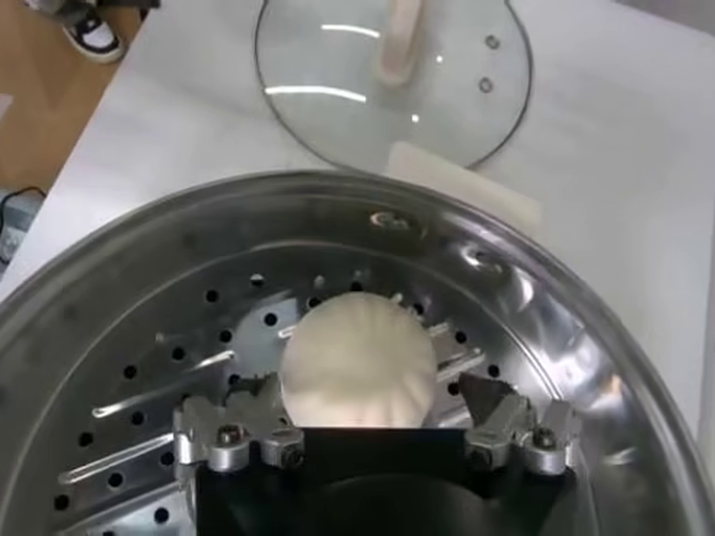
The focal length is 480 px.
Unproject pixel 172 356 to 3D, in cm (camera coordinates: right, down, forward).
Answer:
(-9.5, 4.5, 24.3)

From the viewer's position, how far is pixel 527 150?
1.585 ft

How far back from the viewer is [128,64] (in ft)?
1.485

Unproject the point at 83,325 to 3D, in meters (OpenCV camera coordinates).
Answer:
(-0.118, 0.025, 0.204)

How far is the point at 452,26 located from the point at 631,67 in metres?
0.204

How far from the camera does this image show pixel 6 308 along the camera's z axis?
16.6cm

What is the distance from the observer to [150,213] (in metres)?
0.186

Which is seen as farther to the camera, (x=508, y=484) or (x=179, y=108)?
(x=179, y=108)

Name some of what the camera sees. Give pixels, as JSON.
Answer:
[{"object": "round glass lid", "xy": [393, 73]}]

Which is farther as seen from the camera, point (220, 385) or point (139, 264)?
point (220, 385)

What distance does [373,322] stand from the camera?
231 mm

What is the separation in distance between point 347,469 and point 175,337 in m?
0.135

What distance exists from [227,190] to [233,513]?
4.79 inches

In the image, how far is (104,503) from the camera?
0.707 ft

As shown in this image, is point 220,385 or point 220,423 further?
point 220,385

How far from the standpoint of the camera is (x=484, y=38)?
0.509 m

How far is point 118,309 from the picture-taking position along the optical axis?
21.9 cm

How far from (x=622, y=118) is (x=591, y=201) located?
4.29 inches
